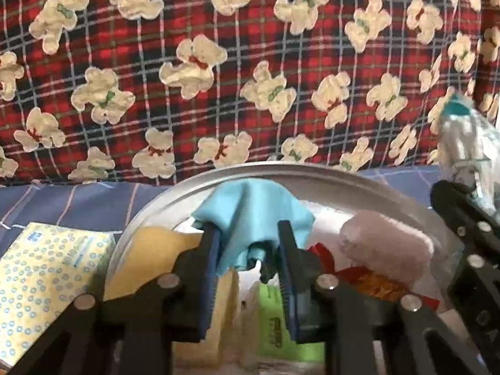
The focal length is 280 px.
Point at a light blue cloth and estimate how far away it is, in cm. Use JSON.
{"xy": [255, 221], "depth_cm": 10.5}
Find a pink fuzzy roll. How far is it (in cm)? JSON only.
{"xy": [387, 249], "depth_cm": 16.3}
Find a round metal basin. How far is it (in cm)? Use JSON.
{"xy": [301, 174], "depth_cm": 29.6}
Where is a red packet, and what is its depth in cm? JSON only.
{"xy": [369, 280], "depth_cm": 16.8}
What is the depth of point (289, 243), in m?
0.102
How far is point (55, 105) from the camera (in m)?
0.270
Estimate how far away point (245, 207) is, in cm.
11.0
